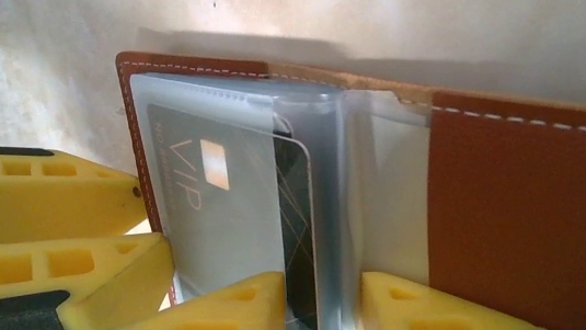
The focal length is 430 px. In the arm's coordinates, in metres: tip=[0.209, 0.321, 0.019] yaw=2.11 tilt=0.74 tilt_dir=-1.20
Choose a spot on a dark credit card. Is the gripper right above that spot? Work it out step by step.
Dark credit card: pixel (297, 225)
Spot straight below the gripper: (324, 292)
Error right in the picture ≈ -0.004 m
Error up in the picture ≈ 0.017 m
Picture right, in the arm's axes = (cos(yaw), sin(yaw)) = (cos(2.11), sin(2.11)) = (-0.513, 0.858)
Picture up, in the arm's axes = (-sin(yaw), cos(yaw)) = (-0.858, -0.513)
Move = error right * picture right + error up * picture up = -0.004 * (-0.513, 0.858) + 0.017 * (-0.858, -0.513) = (-0.013, -0.012) m
New position = tip + move = (0.209, 0.321) + (-0.013, -0.012) = (0.196, 0.309) m
Distance to move = sqrt((-0.013)^2 + (-0.012)^2) = 0.018 m
Lined up (within 0.02 m)? 0.018 < 0.02, so yes
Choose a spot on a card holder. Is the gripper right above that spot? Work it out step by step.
Card holder: pixel (540, 225)
Spot straight below the gripper: (324, 292)
Error right in the picture ≈ 0.038 m
Error up in the picture ≈ 0.029 m
Picture right, in the arm's axes = (cos(yaw), sin(yaw)) = (cos(2.11), sin(2.11)) = (-0.513, 0.858)
Picture up, in the arm's axes = (-sin(yaw), cos(yaw)) = (-0.858, -0.513)
Move = error right * picture right + error up * picture up = 0.038 * (-0.513, 0.858) + 0.029 * (-0.858, -0.513) = (-0.044, 0.018) m
New position = tip + move = (0.209, 0.321) + (-0.044, 0.018) = (0.165, 0.339) m
Distance to move = sqrt((-0.044)^2 + 0.018^2) = 0.048 m
Lined up (within 0.02 m)? 0.048 >= 0.02, so no
